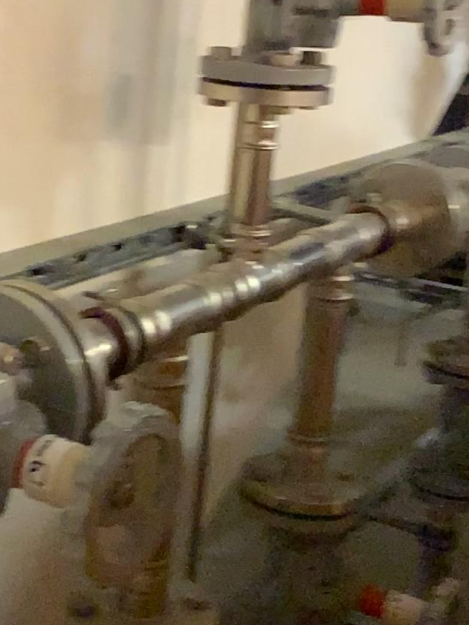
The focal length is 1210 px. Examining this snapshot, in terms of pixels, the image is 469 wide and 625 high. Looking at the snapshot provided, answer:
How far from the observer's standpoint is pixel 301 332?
6.07 ft

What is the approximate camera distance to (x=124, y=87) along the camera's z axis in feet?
4.46

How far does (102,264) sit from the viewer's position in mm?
1205

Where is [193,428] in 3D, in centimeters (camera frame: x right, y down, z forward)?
(-5, 14, 146)

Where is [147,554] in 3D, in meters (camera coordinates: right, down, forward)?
(-0.07, 0.19, 0.95)

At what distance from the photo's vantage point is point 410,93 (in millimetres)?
2096

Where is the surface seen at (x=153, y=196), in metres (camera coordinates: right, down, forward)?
(-0.10, -0.14, 1.46)

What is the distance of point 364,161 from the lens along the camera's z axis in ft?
6.07

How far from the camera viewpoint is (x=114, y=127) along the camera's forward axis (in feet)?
4.45

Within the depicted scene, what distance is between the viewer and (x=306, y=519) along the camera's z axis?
1634 millimetres

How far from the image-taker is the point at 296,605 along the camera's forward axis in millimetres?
1662

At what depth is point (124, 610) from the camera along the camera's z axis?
1.25 metres
